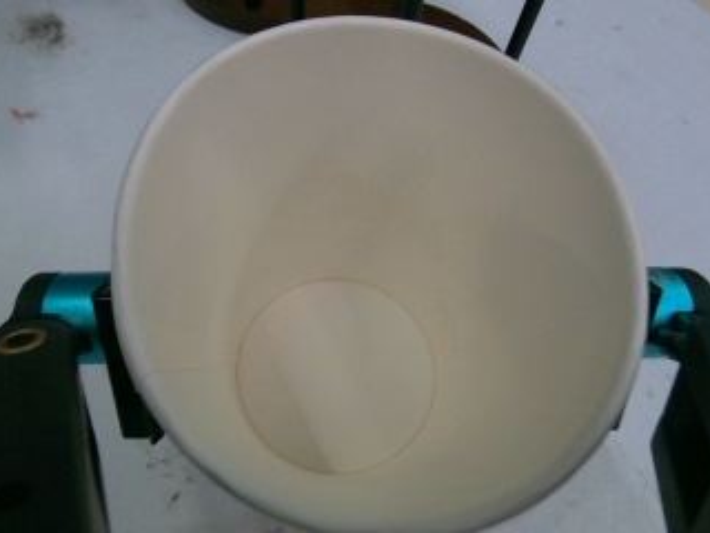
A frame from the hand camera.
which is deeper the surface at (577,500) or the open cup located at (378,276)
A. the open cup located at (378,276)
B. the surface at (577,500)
B.

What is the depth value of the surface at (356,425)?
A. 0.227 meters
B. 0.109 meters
B.

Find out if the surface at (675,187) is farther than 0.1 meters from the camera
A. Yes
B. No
A.

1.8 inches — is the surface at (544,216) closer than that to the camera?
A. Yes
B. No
B.

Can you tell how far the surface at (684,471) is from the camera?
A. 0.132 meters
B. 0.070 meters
B.

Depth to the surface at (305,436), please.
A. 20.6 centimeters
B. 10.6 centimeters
B.

